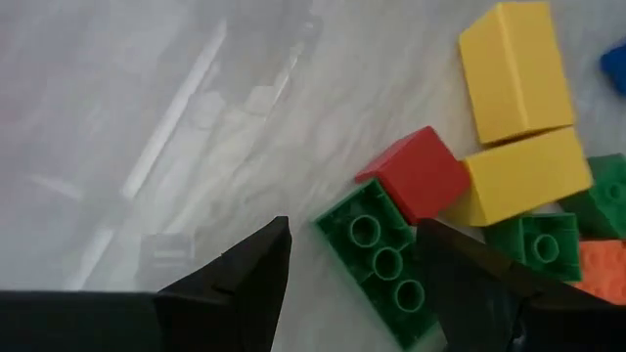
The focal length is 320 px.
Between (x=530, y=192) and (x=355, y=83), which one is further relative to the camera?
(x=355, y=83)

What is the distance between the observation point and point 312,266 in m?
0.145

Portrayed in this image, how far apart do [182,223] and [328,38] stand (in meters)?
0.111

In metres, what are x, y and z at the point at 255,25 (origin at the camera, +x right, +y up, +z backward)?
(-0.028, 0.073, -0.150)

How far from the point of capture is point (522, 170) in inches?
5.29

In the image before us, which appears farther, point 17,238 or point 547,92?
point 547,92

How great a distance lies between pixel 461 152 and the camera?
167 mm

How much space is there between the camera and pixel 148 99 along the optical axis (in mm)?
136

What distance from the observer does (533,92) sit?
141mm

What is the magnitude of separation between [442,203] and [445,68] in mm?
85

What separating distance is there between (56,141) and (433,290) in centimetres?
15.2

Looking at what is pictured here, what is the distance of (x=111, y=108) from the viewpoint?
0.133 meters

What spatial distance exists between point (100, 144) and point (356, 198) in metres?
0.109

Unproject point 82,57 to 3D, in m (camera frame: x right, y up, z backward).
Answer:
(-0.098, 0.052, -0.132)

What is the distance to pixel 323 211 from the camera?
0.148 metres

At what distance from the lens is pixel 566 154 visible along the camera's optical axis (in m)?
0.140

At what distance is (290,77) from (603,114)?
0.192 meters

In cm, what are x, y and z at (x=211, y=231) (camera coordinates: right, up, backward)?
(-4.5, -2.2, -13.7)

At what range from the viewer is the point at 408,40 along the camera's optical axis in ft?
0.547

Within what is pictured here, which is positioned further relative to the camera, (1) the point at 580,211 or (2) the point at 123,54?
(1) the point at 580,211

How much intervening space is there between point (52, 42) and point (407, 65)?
0.529 feet
